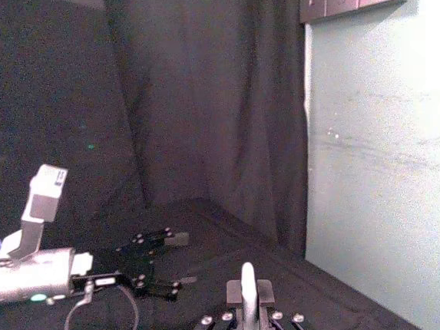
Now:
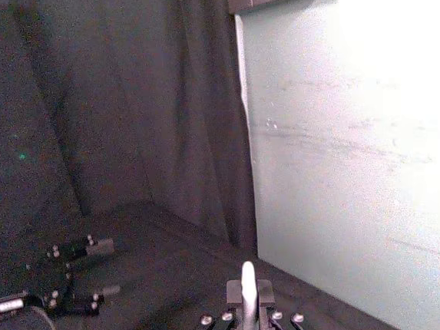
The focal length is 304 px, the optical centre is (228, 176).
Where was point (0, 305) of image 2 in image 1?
[97, 280]
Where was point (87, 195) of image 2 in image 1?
[151, 187]
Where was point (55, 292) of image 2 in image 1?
[142, 275]
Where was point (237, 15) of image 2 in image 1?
[308, 25]
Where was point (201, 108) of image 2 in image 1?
[264, 113]
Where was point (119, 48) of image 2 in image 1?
[193, 53]
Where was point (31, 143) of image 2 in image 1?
[109, 136]
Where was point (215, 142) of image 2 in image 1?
[274, 147]
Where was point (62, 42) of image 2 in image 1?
[145, 46]
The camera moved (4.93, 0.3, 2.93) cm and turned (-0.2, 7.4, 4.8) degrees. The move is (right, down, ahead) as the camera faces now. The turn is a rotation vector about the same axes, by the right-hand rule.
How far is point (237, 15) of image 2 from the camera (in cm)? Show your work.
Match in image 1: (308, 25)
Lens distortion: small
Corrected for the turn = (308, 25) rotated by (0.2, -7.4, -4.8) degrees = (255, 23)
Parallax in x = 255 - 237 = 18 px
Pixels from centre = 255 - 228 = 27 px
Depth = (focal length * move right - pixels from centre * move ahead) / parallax = (304 * 4.93 - 27 * 2.93) / 18 = (1498.72 - 79.11) / 18 = 1419.61 / 18 = 78.9 cm
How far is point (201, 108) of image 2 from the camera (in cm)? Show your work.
Match in image 1: (264, 113)
Lens distortion: small
Corrected for the turn = (264, 113) rotated by (0.2, -7.4, -4.8) degrees = (219, 111)
Parallax in x = 219 - 201 = 18 px
Pixels from centre = 219 - 228 = -9 px
Depth = (focal length * move right - pixels from centre * move ahead) / parallax = (304 * 4.93 - (-9) * 2.93) / 18 = (1498.72 - (-26.37)) / 18 = 1525.09 / 18 = 84.7 cm
